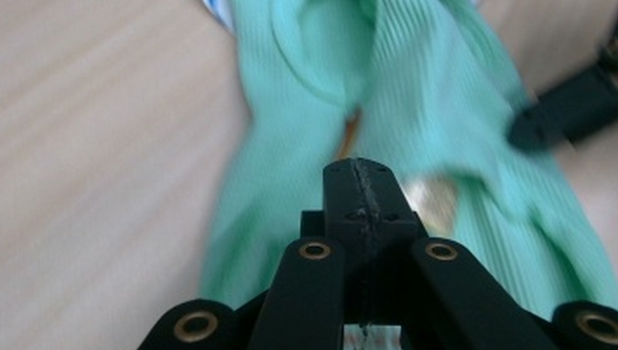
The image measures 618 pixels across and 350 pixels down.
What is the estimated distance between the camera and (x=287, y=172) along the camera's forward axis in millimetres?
148

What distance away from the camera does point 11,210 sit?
147 mm

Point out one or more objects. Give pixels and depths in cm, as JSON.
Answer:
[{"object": "green garment", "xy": [438, 70], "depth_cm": 14.6}]

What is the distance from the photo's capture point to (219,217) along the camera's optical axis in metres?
0.148

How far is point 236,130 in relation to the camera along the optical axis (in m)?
0.163

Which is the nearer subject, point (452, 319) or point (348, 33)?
point (452, 319)

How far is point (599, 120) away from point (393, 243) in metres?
0.121

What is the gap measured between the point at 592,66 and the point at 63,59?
224 millimetres

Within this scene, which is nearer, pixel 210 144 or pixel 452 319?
pixel 452 319

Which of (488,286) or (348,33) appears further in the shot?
(348,33)

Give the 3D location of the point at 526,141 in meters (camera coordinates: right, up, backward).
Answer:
(0.089, 0.014, -0.150)

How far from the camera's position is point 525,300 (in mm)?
137

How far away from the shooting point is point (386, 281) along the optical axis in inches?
3.09

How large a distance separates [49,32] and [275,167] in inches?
4.97

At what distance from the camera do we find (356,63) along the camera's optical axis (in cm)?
17.0

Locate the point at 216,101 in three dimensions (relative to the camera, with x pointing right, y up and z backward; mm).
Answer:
(-41, 33, -167)

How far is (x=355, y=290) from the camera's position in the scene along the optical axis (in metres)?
0.079

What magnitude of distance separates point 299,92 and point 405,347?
116 millimetres
